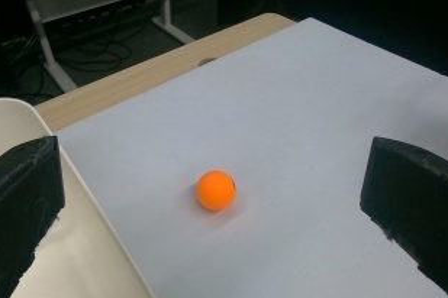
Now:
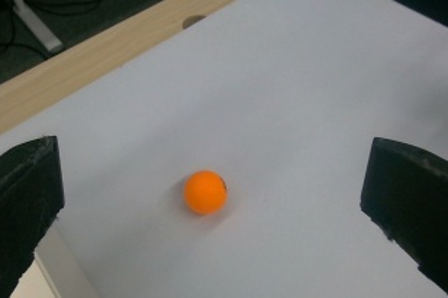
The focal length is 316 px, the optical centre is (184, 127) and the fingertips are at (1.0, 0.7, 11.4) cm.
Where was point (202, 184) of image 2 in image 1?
[213, 182]
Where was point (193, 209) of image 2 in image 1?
[205, 205]
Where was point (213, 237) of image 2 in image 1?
[224, 234]
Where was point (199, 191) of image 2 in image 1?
[210, 188]
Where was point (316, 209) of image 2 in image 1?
[320, 211]
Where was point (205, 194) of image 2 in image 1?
[216, 191]
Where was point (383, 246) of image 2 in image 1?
[384, 248]
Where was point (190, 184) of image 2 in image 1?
[202, 182]
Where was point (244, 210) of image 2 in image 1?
[252, 211]
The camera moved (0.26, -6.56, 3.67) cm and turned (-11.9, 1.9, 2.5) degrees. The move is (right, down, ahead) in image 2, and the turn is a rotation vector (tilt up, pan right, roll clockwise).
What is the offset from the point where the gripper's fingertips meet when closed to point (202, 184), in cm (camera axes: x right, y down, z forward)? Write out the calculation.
Match in image 1: (213, 182)
Lens distortion: small
Without the rotation = (213, 182) rotated by (11.9, -1.9, -2.5) degrees = (203, 115)
Shift in y = 115 − 184 = -69 px
Pixels from centre = 115 − 127 = -12 px
Depth = (focal length × move down − pixels from centre × move ahead) ÷ shift = (316 × (-6.56) − (-12) × 3.67) ÷ (-69) = (-2072.96 − (-44.04)) ÷ (-69) = -2028.92 ÷ (-69) = 29.4 cm
Right of the camera = (x − centre x) × depth ÷ focal length = (202 − 184) × 29.4 ÷ 316 = 1.7 cm
Down from the camera = (y − centre y) × depth ÷ focal length = (184 − 127) × 29.4 ÷ 316 = 5.3 cm
From the fingertips = (right, down, depth) − fingertips = (1.7, 5.3, 29.4) − (1.0, 0.7, 11.4) = (0.7, 4.6, 18.0) cm
Between the fingers? no
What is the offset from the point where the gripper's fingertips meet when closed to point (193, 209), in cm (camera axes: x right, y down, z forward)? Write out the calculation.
Match in image 1: (205, 205)
Lens distortion: small
Without the rotation = (205, 205) rotated by (11.9, -1.9, -2.5) degrees = (196, 137)
Shift in y = 137 − 209 = -72 px
Pixels from centre = 137 − 127 = 10 px
Depth = (focal length × move down − pixels from centre × move ahead) ÷ shift = (316 × (-6.56) − 10 × 3.67) ÷ (-72) = (-2072.96 − 36.7) ÷ (-72) = -2109.66 ÷ (-72) = 29.3 cm
Right of the camera = (x − centre x) × depth ÷ focal length = (193 − 184) × 29.3 ÷ 316 = 0.8 cm
Down from the camera = (y − centre y) × depth ÷ focal length = (209 − 127) × 29.3 ÷ 316 = 7.6 cm
From the fingertips = (right, down, depth) − fingertips = (0.8, 7.6, 29.3) − (1.0, 0.7, 11.4) = (-0.2, 6.9, 17.9) cm
Between the fingers? no
